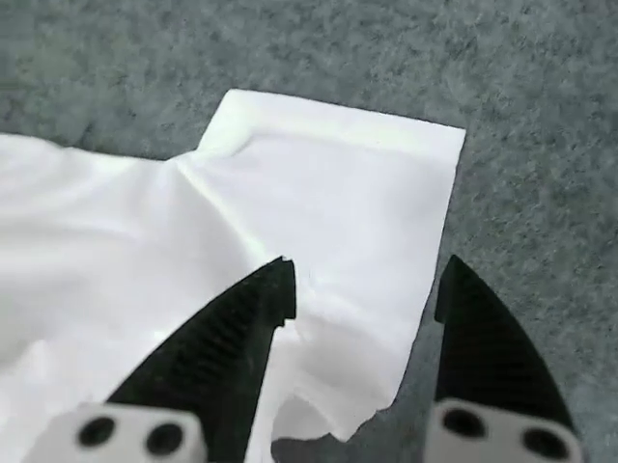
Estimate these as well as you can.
which one closer to camera, pixel column 41, row 324 or pixel column 218, row 321? pixel column 218, row 321
which one closer to camera, pixel column 183, row 443 or pixel column 76, row 285? pixel column 183, row 443
So how far away from us is pixel column 228, row 216 in this picture? Use centimetres. 19.6
distance camera pixel column 501, row 63
Use centimetres. 19.5
How far does pixel column 386, row 73 lie from the point of view of this shot? Use centimetres. 19.2
